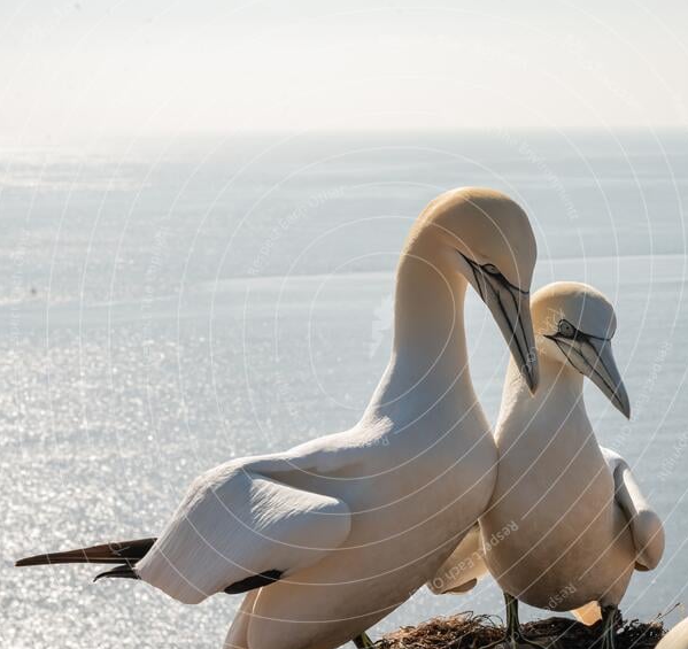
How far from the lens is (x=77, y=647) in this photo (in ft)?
31.5

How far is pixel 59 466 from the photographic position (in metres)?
12.0

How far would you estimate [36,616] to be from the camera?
1029 centimetres

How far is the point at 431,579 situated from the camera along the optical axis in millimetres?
4805

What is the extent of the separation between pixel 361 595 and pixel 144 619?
6.49m

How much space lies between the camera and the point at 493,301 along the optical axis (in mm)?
4367

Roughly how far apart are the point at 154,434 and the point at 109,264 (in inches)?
314

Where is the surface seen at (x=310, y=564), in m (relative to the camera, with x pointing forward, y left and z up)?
(4.18, 0.10, -0.74)

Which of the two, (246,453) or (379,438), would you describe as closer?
(379,438)

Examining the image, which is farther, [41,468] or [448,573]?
[41,468]

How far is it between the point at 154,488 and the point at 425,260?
7.12 meters

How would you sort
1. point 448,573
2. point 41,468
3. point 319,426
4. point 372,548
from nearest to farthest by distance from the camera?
point 372,548 → point 448,573 → point 319,426 → point 41,468

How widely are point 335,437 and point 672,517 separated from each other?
681 cm

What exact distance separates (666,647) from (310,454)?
1.88 meters

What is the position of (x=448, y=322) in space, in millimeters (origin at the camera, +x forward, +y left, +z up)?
(4626, -356, 8)

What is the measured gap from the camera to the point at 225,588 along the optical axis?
413cm

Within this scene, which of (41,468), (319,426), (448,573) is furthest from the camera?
(41,468)

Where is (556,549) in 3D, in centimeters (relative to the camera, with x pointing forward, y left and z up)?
(470, -74, -78)

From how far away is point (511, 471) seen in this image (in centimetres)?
467

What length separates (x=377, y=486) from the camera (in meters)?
4.33

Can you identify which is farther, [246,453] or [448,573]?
[246,453]

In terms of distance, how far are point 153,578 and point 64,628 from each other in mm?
5936

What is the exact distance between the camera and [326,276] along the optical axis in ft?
19.3
